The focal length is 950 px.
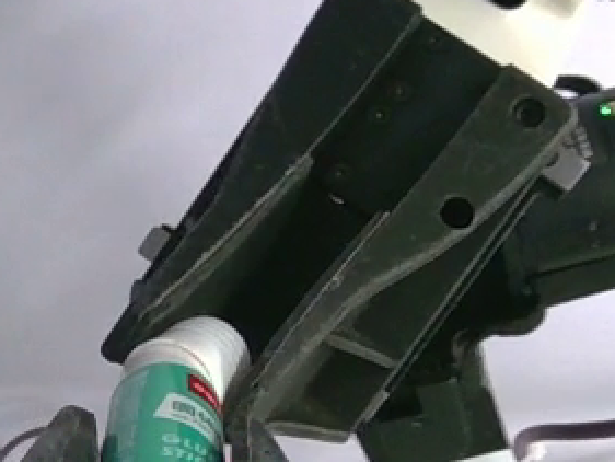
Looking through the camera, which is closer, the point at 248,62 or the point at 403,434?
the point at 403,434

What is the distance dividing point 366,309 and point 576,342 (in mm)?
673

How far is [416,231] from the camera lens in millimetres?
219

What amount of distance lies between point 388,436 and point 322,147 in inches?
6.74

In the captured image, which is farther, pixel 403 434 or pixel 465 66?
pixel 403 434

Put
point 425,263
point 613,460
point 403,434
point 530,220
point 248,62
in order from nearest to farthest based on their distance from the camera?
point 425,263 → point 530,220 → point 403,434 → point 248,62 → point 613,460

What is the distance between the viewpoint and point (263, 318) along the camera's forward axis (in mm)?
250

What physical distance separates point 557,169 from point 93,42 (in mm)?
514

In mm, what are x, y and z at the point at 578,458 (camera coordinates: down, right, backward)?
(221, 259, -922)

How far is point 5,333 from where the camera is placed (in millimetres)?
807

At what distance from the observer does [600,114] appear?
0.326 metres

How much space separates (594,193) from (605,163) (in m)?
0.010

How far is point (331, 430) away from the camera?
0.773ft

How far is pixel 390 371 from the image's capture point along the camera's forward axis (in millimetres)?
245

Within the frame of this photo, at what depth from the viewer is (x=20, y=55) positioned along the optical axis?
2.305 feet

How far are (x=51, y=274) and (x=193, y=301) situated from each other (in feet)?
2.018

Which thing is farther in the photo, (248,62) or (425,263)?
(248,62)

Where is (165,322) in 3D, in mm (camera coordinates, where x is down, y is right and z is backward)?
(19, -29, -190)

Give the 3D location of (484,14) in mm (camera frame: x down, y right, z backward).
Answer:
(-57, 47, -265)

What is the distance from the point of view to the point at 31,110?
720 millimetres

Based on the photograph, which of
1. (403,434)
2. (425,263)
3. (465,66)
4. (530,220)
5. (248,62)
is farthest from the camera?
(248,62)

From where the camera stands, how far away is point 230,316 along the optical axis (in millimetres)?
248

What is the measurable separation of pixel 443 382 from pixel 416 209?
5.79 inches
